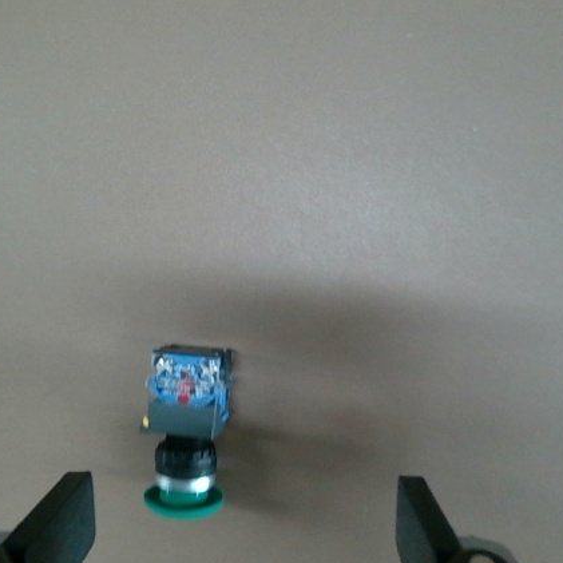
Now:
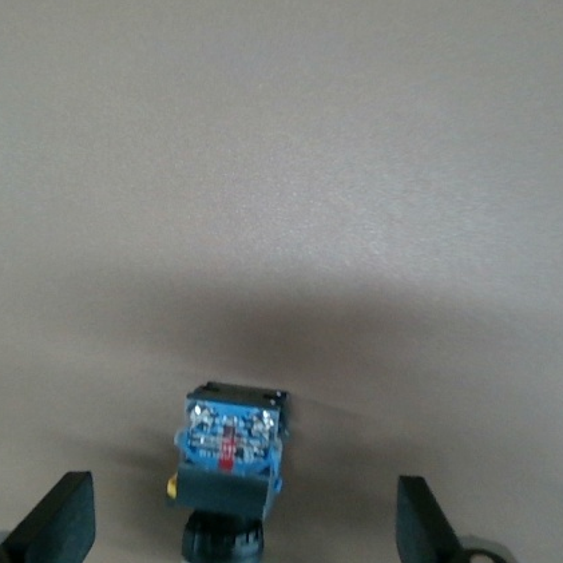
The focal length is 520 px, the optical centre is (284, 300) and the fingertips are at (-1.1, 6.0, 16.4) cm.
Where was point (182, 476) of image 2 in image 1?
[152, 411]
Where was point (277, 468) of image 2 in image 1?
[222, 403]
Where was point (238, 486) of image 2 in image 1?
[193, 415]
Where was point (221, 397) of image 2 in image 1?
[178, 351]
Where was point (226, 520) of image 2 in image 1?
[186, 441]
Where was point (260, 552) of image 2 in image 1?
[213, 466]
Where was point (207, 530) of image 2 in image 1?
[172, 448]
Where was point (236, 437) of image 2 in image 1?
[190, 380]
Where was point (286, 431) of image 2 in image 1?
[230, 377]
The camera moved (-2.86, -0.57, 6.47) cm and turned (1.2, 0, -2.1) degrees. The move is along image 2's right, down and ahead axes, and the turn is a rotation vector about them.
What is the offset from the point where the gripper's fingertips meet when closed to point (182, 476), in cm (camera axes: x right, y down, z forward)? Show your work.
In image 1: (152, 411)
Lens distortion: small
With the camera's turn undone = (152, 411) rotated by (-1.2, 0, 2.1) degrees = (147, 417)
Disparity in y = 417 - 476 = -59 px
Pixels from centre = 417 - 300 = 117 px
Depth = (focal length * move down - pixels from centre * move ahead) / disparity = (520 * (-0.57) - 117 * 6.47) / (-59) = (-296.4 - 756.99) / (-59) = -1053.39 / (-59) = 17.9 cm
Right of the camera = (x - centre x) * depth / focal length = (182 - 284) * 17.9 / 520 = -3.5 cm
Down from the camera = (y - centre y) * depth / focal length = (476 - 300) * 17.9 / 520 = 6.1 cm
Offset = (right, down, depth) - fingertips = (-3.5, 6.1, 17.9) - (-1.1, 6.0, 16.4) = (-2.4, 0.1, 1.5) cm
Between the fingers? maybe
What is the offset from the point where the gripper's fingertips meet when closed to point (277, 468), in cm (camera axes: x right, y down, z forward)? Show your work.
In image 1: (222, 403)
Lens distortion: small
With the camera's turn undone = (222, 403) rotated by (-1.2, 0, 2.1) degrees = (218, 412)
Disparity in x = 218 - 277 = -59 px
Pixels from centre = 218 - 284 = -66 px
Depth = (focal length * move right - pixels from centre * move ahead) / disparity = (520 * (-2.86) - (-66) * 6.47) / (-59) = (-1487.2 - (-427.02)) / (-59) = -1060.18 / (-59) = 18.0 cm
Right of the camera = (x - centre x) * depth / focal length = (277 - 284) * 18.0 / 520 = -0.2 cm
Down from the camera = (y - centre y) * depth / focal length = (468 - 300) * 18.0 / 520 = 5.8 cm
Offset = (right, down, depth) - fingertips = (-0.2, 5.8, 18.0) - (-1.1, 6.0, 16.4) = (0.9, -0.2, 1.6) cm
Between the fingers? no
